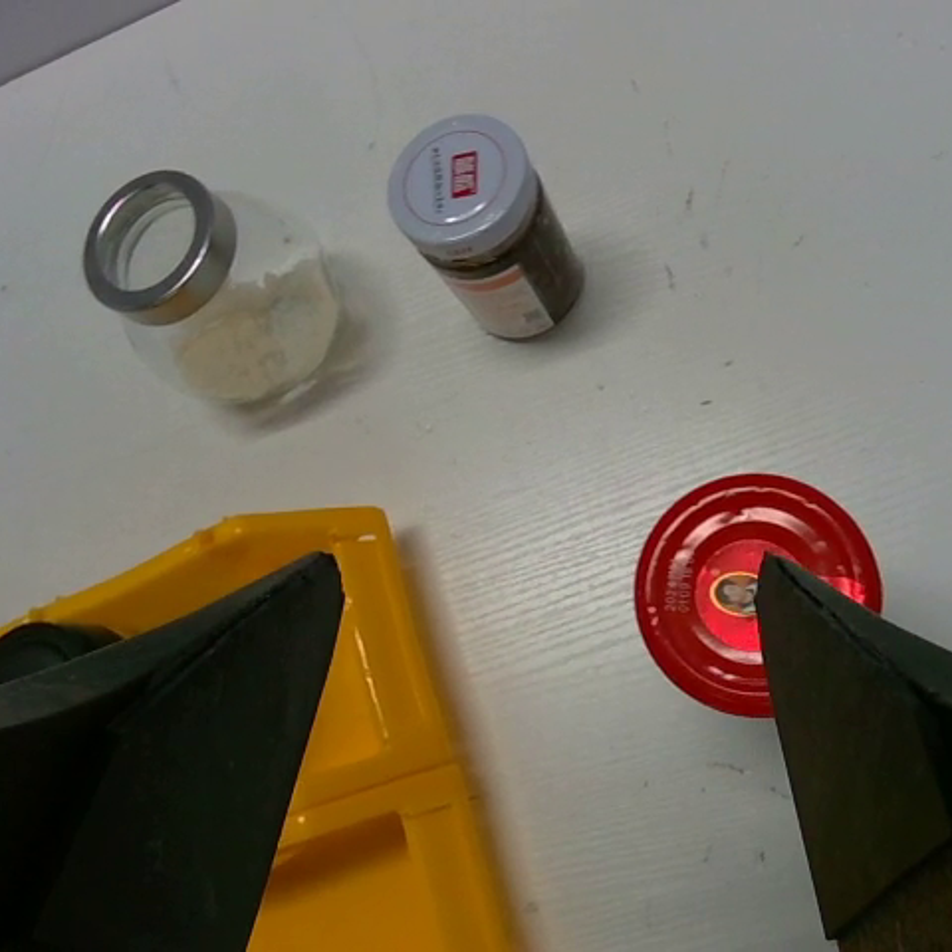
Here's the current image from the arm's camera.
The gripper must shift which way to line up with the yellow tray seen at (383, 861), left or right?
Hmm, left.
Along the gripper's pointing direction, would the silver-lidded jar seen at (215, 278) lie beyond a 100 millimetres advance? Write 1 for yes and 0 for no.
1
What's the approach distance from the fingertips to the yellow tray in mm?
6 millimetres from the fingertips.
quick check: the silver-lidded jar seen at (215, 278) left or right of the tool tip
The silver-lidded jar seen at (215, 278)? left.
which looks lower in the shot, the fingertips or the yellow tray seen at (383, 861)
The yellow tray seen at (383, 861) is lower in the shot.
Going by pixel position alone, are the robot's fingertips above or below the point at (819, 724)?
In the picture, the robot's fingertips are above the point at (819, 724).
